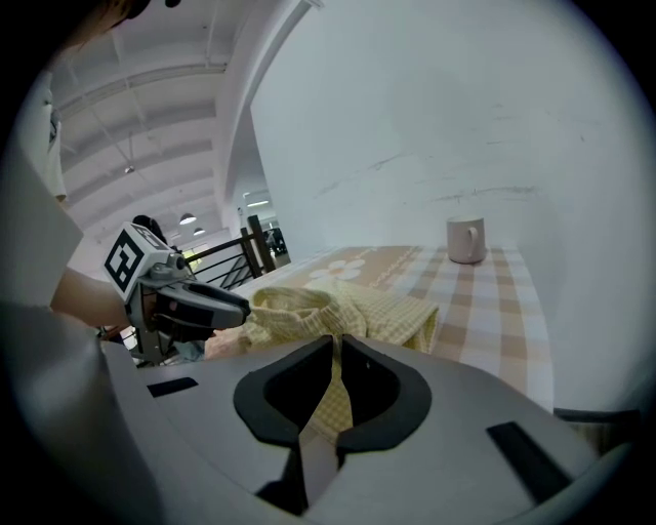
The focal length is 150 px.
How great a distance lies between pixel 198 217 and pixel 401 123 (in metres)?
5.69

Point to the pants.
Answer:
(337,307)

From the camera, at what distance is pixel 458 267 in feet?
0.88

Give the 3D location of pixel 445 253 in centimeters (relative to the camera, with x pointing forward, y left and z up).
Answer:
(34.5, -28.2, 1.6)

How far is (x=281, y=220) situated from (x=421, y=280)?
1.11m

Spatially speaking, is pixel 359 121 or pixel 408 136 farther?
pixel 359 121

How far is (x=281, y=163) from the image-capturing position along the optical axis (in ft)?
2.87

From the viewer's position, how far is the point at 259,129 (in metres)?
0.93

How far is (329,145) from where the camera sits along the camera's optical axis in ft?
1.83

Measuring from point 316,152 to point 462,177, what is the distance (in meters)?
0.60

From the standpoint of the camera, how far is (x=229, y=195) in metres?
2.98

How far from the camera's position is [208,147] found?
260.5cm

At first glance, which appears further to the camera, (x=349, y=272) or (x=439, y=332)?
(x=349, y=272)

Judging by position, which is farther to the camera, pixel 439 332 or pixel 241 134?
pixel 241 134

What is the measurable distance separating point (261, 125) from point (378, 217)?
1.18 m

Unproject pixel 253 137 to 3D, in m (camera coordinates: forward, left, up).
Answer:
(1.449, 0.974, 1.472)

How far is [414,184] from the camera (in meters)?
0.40

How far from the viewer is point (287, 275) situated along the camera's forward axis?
54.9cm
